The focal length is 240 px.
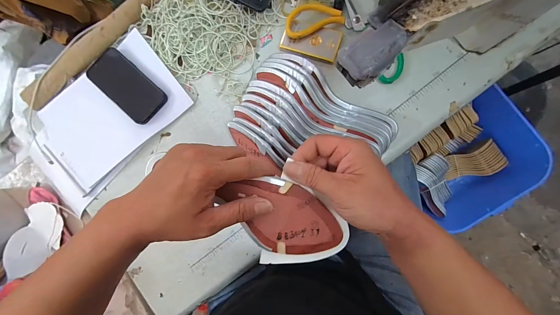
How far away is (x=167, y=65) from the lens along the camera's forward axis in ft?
1.431

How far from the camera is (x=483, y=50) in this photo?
385 mm

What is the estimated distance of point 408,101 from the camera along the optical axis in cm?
40.3

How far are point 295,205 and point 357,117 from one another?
0.646ft

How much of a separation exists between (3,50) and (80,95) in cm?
57.1

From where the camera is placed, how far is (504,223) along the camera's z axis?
1009 millimetres

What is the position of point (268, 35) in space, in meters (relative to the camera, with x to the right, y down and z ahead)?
(-0.021, -0.225, 0.433)

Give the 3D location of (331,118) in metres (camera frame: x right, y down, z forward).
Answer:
(0.082, -0.062, 0.374)

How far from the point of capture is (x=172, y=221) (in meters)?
0.217

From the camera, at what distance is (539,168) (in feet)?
2.749

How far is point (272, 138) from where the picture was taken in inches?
14.17

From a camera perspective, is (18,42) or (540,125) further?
(540,125)

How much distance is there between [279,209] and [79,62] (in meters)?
0.489

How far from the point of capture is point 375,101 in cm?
40.8

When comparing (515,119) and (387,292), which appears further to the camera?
(515,119)

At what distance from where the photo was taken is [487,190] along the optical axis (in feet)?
3.130

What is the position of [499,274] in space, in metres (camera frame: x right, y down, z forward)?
(0.958, 0.512, 1.028)

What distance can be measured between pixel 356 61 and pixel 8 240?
699 millimetres

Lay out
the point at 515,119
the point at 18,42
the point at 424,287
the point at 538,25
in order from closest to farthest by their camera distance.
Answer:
the point at 424,287
the point at 538,25
the point at 18,42
the point at 515,119

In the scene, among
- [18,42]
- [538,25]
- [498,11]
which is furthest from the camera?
[18,42]

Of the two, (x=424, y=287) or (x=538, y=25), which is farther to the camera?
(x=538, y=25)

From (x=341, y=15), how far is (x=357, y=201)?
339mm

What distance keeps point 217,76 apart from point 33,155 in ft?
1.403
